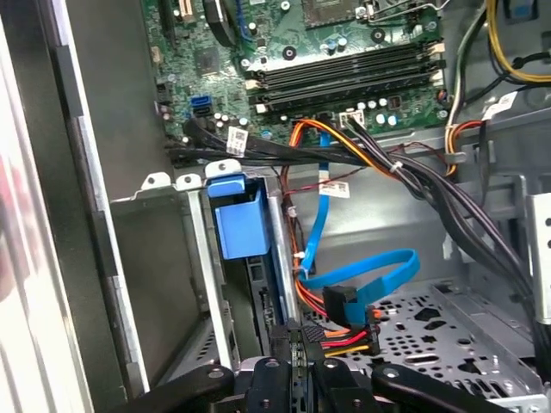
| point (x=263, y=309) vs the green board at (x=344, y=52) nearer | Point (x=263, y=309) |
| point (x=156, y=264) / point (x=157, y=128) distance | 0.117 m |
| camera-to-point (x=488, y=312) distance | 0.250 m |
| the cage at (x=164, y=249) z distance from camera | 0.264 m |
| point (x=393, y=106) depth estimate | 0.282 m |
